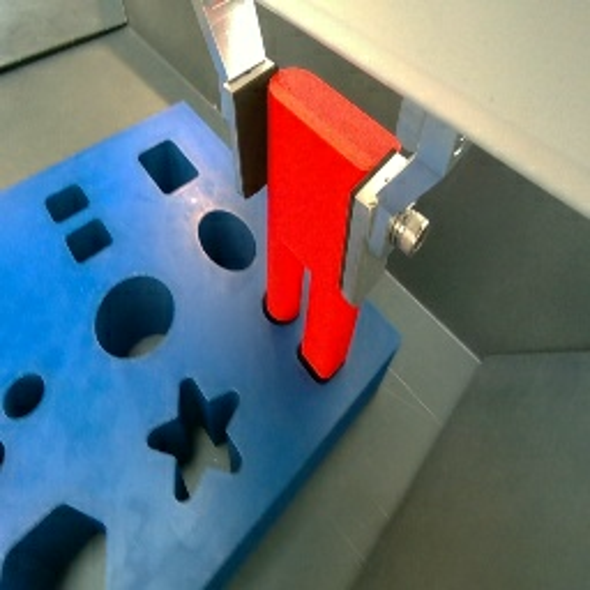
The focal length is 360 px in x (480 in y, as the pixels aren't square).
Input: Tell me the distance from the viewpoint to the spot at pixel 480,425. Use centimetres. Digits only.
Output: 21.7
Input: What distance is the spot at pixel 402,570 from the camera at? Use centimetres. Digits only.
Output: 17.9
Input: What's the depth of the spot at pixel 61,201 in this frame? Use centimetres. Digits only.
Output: 24.5
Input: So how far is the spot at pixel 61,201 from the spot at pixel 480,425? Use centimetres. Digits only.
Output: 29.4
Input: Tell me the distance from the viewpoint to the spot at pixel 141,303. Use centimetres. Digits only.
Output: 22.8
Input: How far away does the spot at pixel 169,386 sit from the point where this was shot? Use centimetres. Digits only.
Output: 18.4
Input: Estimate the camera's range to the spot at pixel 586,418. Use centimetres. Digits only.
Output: 18.4
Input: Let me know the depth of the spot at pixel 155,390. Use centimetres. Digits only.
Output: 18.2
